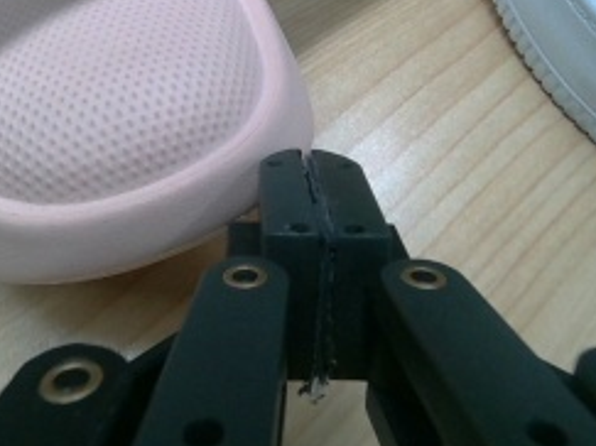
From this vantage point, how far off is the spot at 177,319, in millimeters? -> 126 mm, roughly.
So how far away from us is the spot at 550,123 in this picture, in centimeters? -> Looks like 16.6 cm.
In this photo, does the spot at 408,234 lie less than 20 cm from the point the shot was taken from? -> Yes
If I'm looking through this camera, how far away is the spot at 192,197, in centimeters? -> I'd estimate 8.7 cm.
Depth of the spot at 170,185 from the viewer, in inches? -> Somewhere near 3.7 in.
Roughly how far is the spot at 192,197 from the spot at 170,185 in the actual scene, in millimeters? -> About 9 mm.
